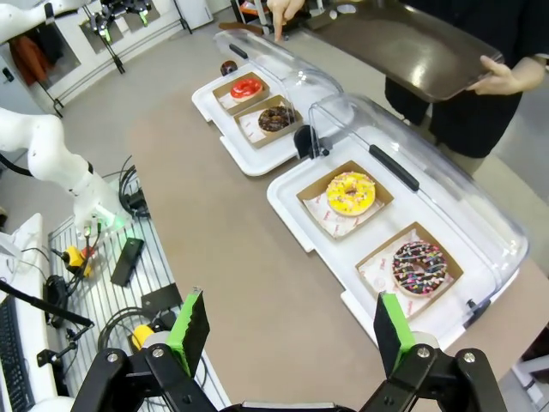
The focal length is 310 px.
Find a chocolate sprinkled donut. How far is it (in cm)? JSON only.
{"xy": [277, 118], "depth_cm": 75.7}
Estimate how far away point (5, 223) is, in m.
2.339
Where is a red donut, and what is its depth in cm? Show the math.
Position in the image: (244, 89)
Edges: (231, 95), (260, 81)
Size in pixels = √((260 - 231)² + (95 - 81)²) = 32 px
Real size ≈ 9.2 cm
Distance from the camera = focal length × real size / size in pixels = 310 × 9.2 / 32 = 89.1 cm
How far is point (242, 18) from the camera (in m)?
2.970
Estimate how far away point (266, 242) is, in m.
0.607
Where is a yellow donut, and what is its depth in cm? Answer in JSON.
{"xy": [352, 190], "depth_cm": 58.5}
